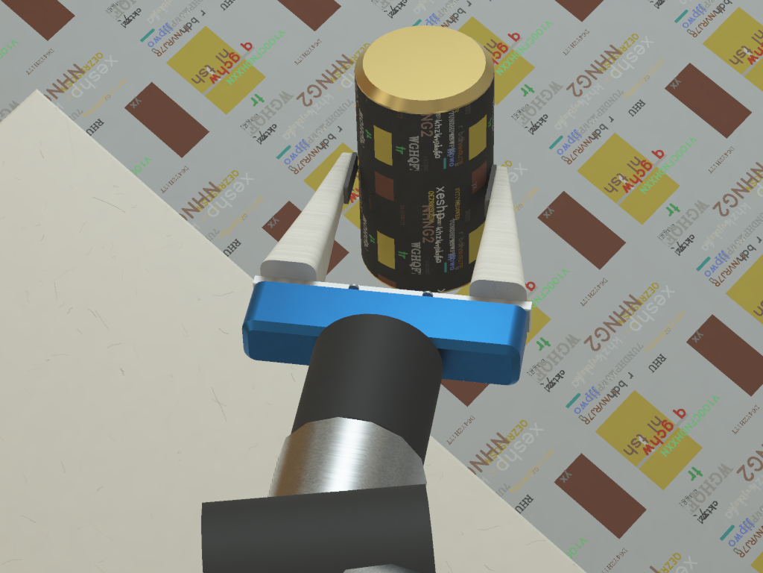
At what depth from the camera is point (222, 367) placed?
4.798 feet

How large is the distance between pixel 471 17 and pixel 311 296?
1.265 meters

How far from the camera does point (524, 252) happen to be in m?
2.265

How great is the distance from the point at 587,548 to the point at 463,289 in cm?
26.4

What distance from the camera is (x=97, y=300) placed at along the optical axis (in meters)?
1.479

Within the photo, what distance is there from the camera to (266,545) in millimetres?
975

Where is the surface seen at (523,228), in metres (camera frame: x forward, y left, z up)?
(2.274, -0.130, 0.053)

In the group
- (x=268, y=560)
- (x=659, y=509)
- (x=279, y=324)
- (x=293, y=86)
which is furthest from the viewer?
(x=293, y=86)

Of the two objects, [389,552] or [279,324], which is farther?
[279,324]

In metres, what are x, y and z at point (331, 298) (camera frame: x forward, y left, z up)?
(1.121, 0.022, -0.005)

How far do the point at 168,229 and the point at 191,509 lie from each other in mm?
176

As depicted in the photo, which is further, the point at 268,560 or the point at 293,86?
the point at 293,86

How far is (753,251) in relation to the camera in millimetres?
2263

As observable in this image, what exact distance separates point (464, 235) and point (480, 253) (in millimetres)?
64

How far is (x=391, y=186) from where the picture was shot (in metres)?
1.183

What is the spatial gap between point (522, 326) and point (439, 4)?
1.283m

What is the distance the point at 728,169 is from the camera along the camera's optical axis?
2.294m

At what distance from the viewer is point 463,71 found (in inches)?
45.76

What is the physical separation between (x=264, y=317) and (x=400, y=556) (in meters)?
0.178

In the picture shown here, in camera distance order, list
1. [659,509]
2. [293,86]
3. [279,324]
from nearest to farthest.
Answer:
[279,324], [659,509], [293,86]

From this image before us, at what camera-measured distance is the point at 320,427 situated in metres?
1.038

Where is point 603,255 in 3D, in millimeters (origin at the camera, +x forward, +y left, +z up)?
(2263, -202, 28)

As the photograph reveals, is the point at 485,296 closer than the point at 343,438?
No
